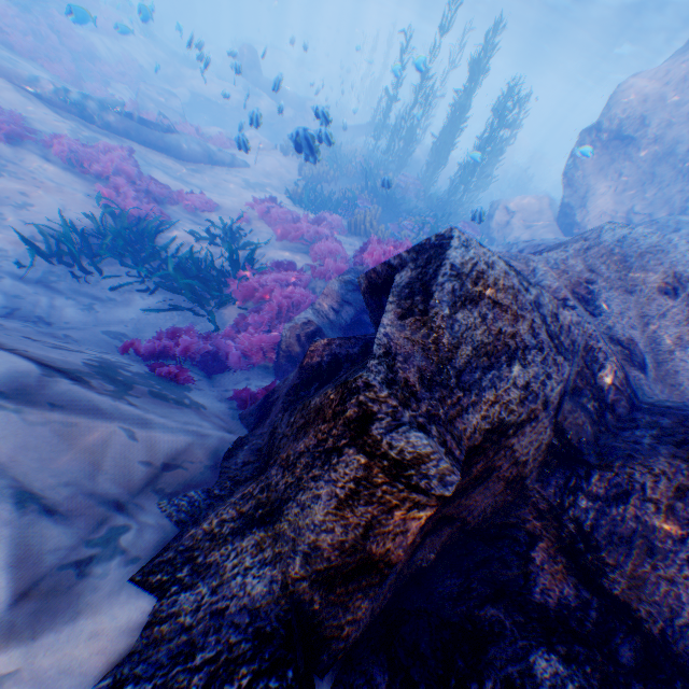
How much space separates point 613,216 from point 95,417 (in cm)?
1534

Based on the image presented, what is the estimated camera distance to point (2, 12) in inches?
577

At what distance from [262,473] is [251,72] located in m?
28.3

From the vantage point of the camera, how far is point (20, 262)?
19.6ft

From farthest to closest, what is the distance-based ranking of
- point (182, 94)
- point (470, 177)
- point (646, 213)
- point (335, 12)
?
point (335, 12) > point (182, 94) > point (470, 177) > point (646, 213)

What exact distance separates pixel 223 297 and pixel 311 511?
631 cm

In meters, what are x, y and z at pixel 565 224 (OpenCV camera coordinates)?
(8.17, -4.43, 12.73)

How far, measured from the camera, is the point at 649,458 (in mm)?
2217

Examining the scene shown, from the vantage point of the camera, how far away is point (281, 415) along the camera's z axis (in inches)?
127

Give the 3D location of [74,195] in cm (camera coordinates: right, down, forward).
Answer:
(-653, -361, 834)

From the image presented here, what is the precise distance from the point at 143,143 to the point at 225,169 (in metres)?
2.87

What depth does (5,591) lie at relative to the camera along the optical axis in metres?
1.42

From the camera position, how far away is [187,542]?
184cm

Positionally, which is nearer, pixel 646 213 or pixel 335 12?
pixel 646 213

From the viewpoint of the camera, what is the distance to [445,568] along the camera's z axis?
7.81 feet

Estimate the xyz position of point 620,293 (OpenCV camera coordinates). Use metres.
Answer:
(3.35, -0.62, 4.18)

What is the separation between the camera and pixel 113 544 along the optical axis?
1.81 metres

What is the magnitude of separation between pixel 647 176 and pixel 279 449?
50.6ft

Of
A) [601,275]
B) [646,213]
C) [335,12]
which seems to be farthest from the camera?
[335,12]

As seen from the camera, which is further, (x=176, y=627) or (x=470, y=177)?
(x=470, y=177)

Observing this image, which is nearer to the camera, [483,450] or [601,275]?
[483,450]

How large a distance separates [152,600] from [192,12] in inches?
2371

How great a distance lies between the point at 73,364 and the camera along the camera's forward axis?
3.11m
